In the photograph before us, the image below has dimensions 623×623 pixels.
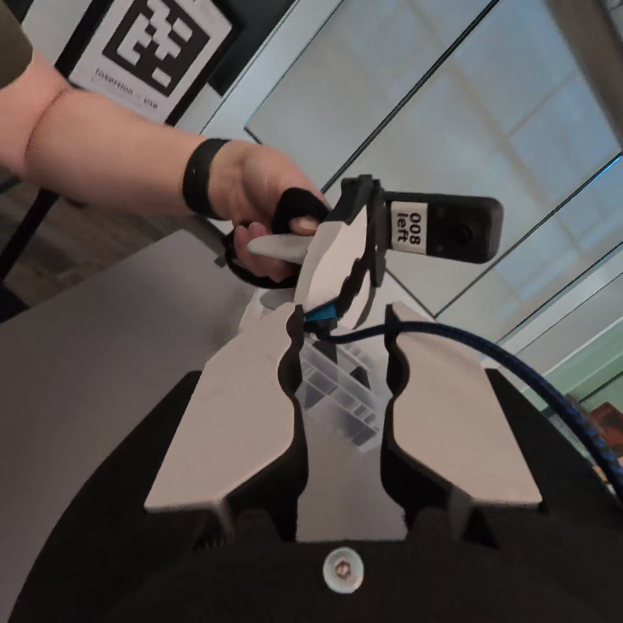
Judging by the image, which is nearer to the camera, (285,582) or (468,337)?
(285,582)

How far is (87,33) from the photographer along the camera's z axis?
24.59 inches

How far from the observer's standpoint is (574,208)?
2840 millimetres

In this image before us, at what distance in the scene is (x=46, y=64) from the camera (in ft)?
1.10

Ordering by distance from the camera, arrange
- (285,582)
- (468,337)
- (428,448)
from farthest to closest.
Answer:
1. (468,337)
2. (428,448)
3. (285,582)

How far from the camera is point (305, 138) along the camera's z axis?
2.69m

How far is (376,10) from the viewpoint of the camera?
2.39 meters

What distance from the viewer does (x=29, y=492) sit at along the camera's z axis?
244mm

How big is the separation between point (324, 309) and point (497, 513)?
113 mm

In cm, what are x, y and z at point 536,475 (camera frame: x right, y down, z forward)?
(4.4, 3.2, 6.1)

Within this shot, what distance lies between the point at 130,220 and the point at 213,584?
7.849ft

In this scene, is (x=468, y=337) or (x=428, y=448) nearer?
(x=428, y=448)

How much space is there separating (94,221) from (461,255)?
2053 mm

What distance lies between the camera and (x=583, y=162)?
2697 mm

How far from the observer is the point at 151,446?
7.6 centimetres

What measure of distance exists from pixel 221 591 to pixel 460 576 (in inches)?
1.31

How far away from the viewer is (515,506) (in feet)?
0.19

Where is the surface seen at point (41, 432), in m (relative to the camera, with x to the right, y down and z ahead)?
(-0.194, 0.090, 0.276)

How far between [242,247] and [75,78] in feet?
2.12

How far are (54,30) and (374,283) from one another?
2.73 m

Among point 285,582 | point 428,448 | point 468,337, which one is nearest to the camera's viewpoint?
point 285,582

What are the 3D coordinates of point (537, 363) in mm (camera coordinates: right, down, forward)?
(2157, 495, 3052)
